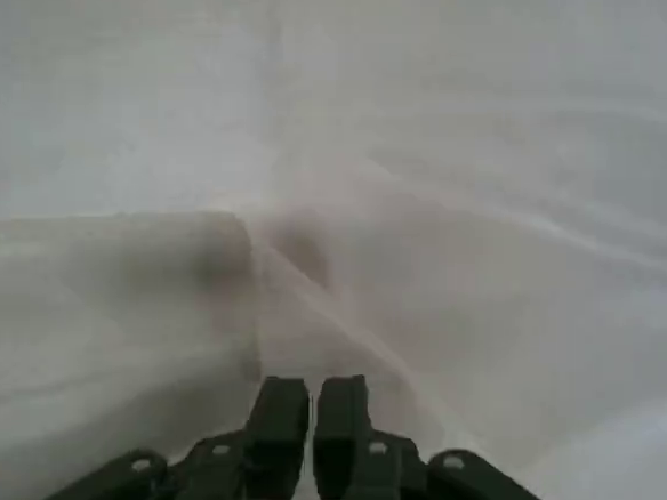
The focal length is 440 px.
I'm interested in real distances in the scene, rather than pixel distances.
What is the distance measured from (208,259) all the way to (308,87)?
0.091 meters

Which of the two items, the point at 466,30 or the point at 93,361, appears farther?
the point at 466,30

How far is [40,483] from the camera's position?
0.189 meters

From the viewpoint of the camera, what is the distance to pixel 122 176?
0.187 m

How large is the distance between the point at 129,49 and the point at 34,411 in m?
0.157

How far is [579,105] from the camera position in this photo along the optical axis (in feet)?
0.796

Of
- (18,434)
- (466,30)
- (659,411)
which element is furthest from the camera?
(659,411)

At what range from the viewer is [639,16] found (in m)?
0.247

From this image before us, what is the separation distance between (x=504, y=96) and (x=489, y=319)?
0.391 ft

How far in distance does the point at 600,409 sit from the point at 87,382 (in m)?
0.287

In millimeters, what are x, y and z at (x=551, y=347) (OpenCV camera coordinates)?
(127, 57, 253)

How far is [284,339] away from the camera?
211 mm

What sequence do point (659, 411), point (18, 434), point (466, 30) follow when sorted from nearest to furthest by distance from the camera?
point (18, 434) → point (466, 30) → point (659, 411)

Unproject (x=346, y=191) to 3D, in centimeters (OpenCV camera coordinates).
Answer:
(0.6, -2.8, 21.3)

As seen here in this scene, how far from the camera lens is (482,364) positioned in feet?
0.793

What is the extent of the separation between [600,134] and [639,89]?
0.037 meters

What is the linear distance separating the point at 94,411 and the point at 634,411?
1.023 ft

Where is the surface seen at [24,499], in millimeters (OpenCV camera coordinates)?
(-132, 107, 188)

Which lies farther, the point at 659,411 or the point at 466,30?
the point at 659,411

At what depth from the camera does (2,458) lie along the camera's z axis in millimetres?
185

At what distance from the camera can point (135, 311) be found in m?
0.193

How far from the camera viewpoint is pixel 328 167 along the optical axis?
8.25 inches

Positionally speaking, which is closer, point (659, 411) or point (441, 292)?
point (441, 292)
